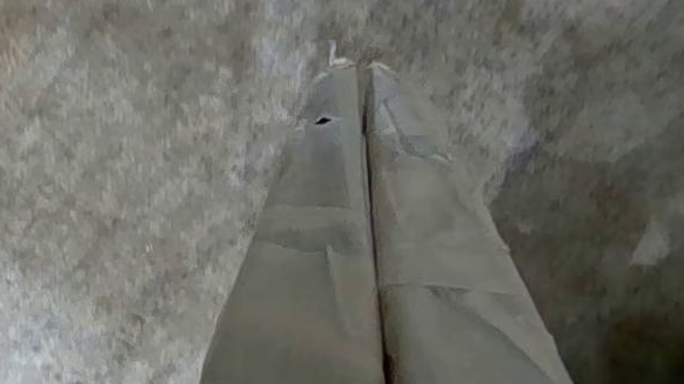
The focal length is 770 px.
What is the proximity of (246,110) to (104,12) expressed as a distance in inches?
4.52

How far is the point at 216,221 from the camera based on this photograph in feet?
1.710

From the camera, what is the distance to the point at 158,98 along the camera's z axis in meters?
0.500

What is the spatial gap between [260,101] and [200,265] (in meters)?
0.122

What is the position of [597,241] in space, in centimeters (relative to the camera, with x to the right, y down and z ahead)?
(17.4, 3.3, 54.2)

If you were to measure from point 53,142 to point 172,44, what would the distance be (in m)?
0.106

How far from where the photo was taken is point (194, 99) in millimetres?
502

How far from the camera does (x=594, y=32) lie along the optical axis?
508 mm

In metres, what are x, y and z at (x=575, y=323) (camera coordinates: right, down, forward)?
(0.162, 0.091, 0.555)

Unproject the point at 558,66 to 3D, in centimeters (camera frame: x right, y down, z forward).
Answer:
(14.3, -8.4, 51.2)

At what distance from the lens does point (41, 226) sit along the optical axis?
515 millimetres

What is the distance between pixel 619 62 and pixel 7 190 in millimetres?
423

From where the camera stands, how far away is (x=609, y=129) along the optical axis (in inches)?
20.63

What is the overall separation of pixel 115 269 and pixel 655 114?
38.2cm

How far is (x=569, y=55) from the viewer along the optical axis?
1.675ft

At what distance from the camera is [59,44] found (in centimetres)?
48.8

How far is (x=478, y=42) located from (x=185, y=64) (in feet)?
0.643

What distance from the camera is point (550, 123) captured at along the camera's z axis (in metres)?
0.521
